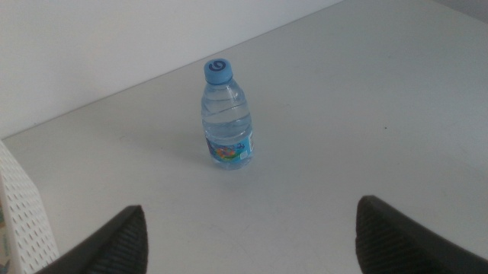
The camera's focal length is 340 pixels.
How much approach distance remains between the fingertips and the blue cap at (217, 68) (m)? Leave out the unit. 0.287
How far left or right should I steer the arm to line up with the bottle at (226, 115) (m)? left 0.025
remaining gripper advance to the bottle at (226, 115) (m)? Leave out the unit. 0.298
Do I correct left or right to get aligned with the blue cap at (217, 68)? left
